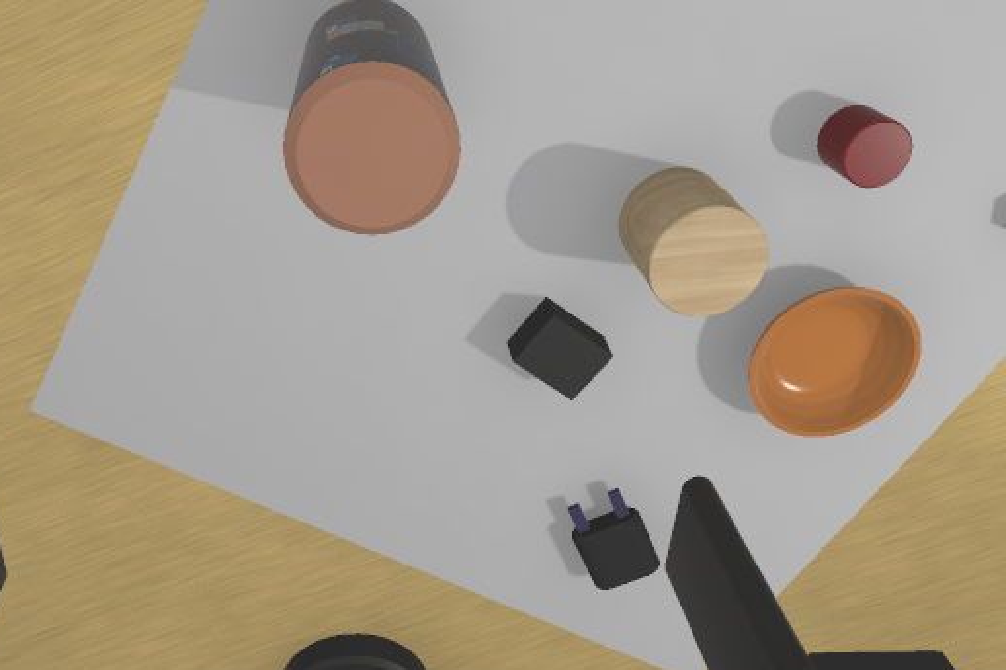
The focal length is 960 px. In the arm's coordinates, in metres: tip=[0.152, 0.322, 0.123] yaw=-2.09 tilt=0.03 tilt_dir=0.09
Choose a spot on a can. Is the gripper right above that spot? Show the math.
Can: at (370, 122)
Going straight down, the gripper lands at: (348, 168)
Offset right in the image: about 0.006 m
Offset up in the image: about 0.014 m
Image right, in the arm's axes = (cos(yaw), sin(yaw)) = (cos(-2.09), sin(-2.09)) = (-0.496, -0.868)
Image up, in the arm's axes = (-sin(yaw), cos(yaw)) = (0.868, -0.496)
Move = offset right * image right + offset up * image up = 0.006 * (-0.496, -0.868) + 0.014 * (0.868, -0.496) = (0.009, -0.012) m
Goal = tip + move = (0.152, 0.322) + (0.009, -0.012) = (0.161, 0.310) m
Distance to move = sqrt(0.009^2 + (-0.012)^2) = 0.015 m
Lined up (within 0.02 m)? 0.015 < 0.02, so yes
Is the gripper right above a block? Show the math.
Block: at (559, 348)
Going straight down, the gripper lands at: (348, 168)
Offset right in the image: about 0.097 m
Offset up in the image: about -0.121 m
Image right, in the arm's axes = (cos(yaw), sin(yaw)) = (cos(-2.09), sin(-2.09)) = (-0.496, -0.868)
Image up, in the arm's axes = (-sin(yaw), cos(yaw)) = (0.868, -0.496)
Move = offset right * image right + offset up * image up = 0.097 * (-0.496, -0.868) + (-0.121) * (0.868, -0.496) = (-0.153, -0.024) m
Goal = tip + move = (0.152, 0.322) + (-0.153, -0.024) = (-0.001, 0.298) m
Distance to move = sqrt((-0.153)^2 + (-0.024)^2) = 0.155 m
Lined up (within 0.02 m)? 0.155 >= 0.02, so no
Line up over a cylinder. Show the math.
Cylinder: at (692, 243)
Going straight down, the gripper lands at: (348, 168)
Offset right in the image: about 0.138 m
Offset up in the image: about -0.056 m
Image right, in the arm's axes = (cos(yaw), sin(yaw)) = (cos(-2.09), sin(-2.09)) = (-0.496, -0.868)
Image up, in the arm's axes = (-sin(yaw), cos(yaw)) = (0.868, -0.496)
Move = offset right * image right + offset up * image up = 0.138 * (-0.496, -0.868) + (-0.056) * (0.868, -0.496) = (-0.117, -0.092) m
Goal = tip + move = (0.152, 0.322) + (-0.117, -0.092) = (0.035, 0.230) m
Distance to move = sqrt((-0.117)^2 + (-0.092)^2) = 0.149 m
Lined up already (within 0.02 m)? 0.149 >= 0.02, so no
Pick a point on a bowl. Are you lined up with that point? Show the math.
Bowl: at (835, 360)
Going straight down, the gripper lands at: (348, 168)
Offset right in the image: about 0.237 m
Offset up in the image: about -0.136 m
Image right, in the arm's axes = (cos(yaw), sin(yaw)) = (cos(-2.09), sin(-2.09)) = (-0.496, -0.868)
Image up, in the arm's axes = (-sin(yaw), cos(yaw)) = (0.868, -0.496)
Move = offset right * image right + offset up * image up = 0.237 * (-0.496, -0.868) + (-0.136) * (0.868, -0.496) = (-0.236, -0.138) m
Goal = tip + move = (0.152, 0.322) + (-0.236, -0.138) = (-0.084, 0.184) m
Distance to move = sqrt((-0.236)^2 + (-0.138)^2) = 0.273 m
Lined up (within 0.02 m)? 0.273 >= 0.02, so no
